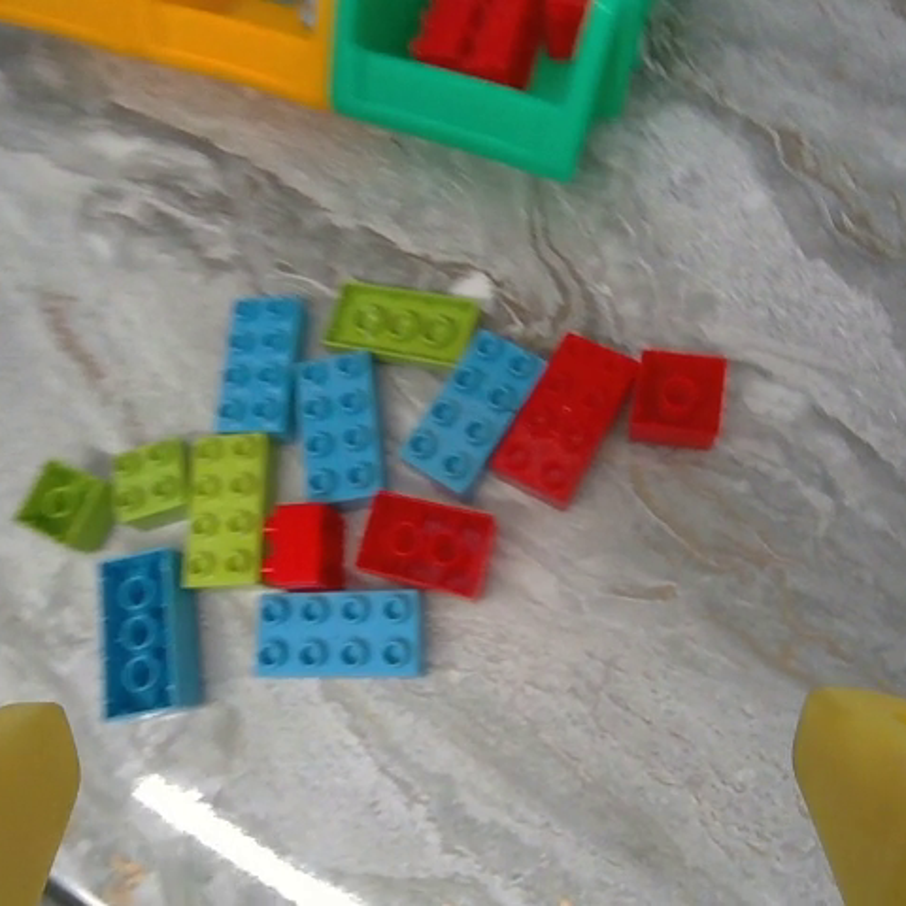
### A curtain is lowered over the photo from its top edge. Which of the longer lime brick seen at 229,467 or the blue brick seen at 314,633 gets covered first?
the longer lime brick

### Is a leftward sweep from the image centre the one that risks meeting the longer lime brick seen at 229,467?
yes

